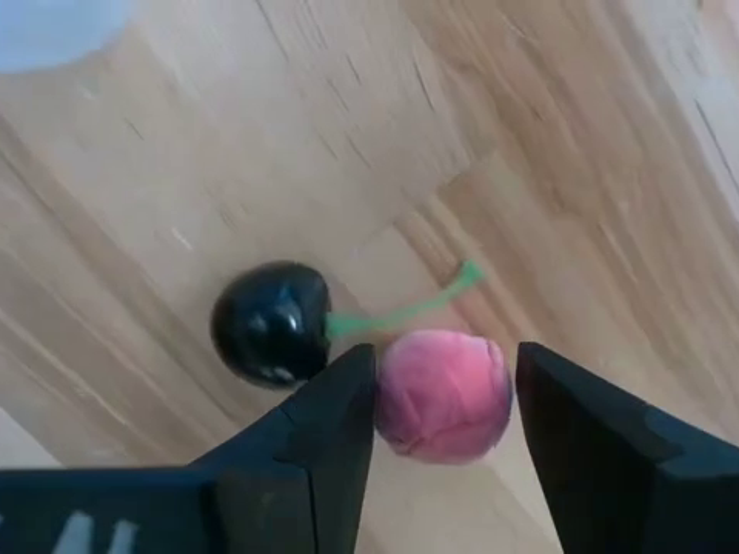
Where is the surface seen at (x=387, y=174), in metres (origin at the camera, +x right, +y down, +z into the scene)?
(0.004, -0.021, 0.104)

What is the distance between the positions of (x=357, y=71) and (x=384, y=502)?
0.104 m

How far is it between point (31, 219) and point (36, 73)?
0.102 feet

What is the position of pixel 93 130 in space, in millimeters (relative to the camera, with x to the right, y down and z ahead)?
(-58, -31, 108)

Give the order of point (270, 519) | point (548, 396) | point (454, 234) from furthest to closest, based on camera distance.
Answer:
point (454, 234) > point (548, 396) > point (270, 519)

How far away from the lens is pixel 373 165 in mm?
104

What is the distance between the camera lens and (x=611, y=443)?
0.065 metres

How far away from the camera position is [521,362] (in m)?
0.102

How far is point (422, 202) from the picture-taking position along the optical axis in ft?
0.345

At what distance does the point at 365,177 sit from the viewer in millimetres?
105

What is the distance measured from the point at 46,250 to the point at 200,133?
0.151 feet

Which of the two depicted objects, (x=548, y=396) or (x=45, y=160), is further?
(x=45, y=160)

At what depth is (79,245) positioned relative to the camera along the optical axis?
0.378 feet

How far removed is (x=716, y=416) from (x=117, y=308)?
0.144 m

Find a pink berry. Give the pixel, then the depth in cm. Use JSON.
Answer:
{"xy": [441, 394], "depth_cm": 9.5}

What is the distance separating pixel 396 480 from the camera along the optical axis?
127mm

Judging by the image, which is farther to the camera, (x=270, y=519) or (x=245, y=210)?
(x=245, y=210)

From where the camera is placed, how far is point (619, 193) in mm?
101
